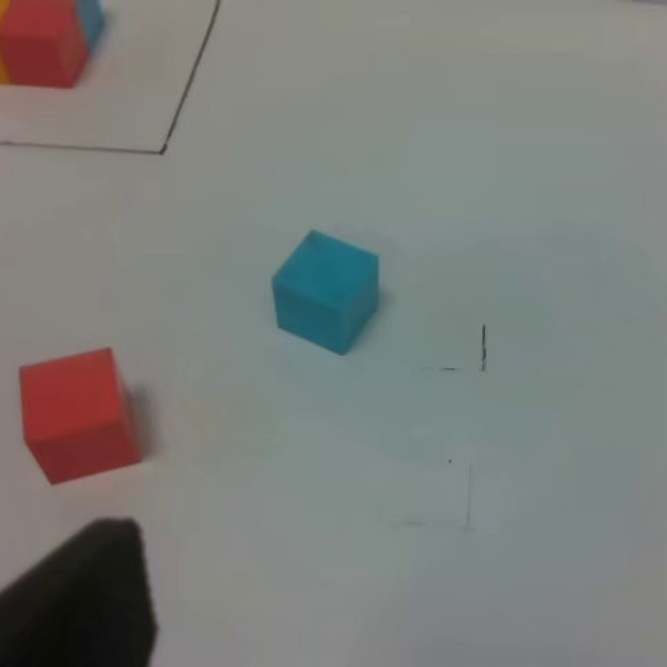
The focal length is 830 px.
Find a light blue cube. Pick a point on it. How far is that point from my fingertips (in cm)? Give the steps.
Where the fingertips would meet: pixel (439, 553), depth: about 12.0 cm
Light blue cube: pixel (325, 291), depth: about 41.6 cm
Ahead = object depth - fingertip depth = 41.6 - 12.0 = 29.6 cm
Right of the fingertips: about -4.5 cm
Down from the fingertips: about -5.4 cm
Total distance = sqrt(ahead^2 + right^2 + down^2) = sqrt(29.6^2 + (-4.5)^2 + (-5.4)^2) = 30.4 cm
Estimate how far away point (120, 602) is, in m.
0.107
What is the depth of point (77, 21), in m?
0.559
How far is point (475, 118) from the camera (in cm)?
56.8
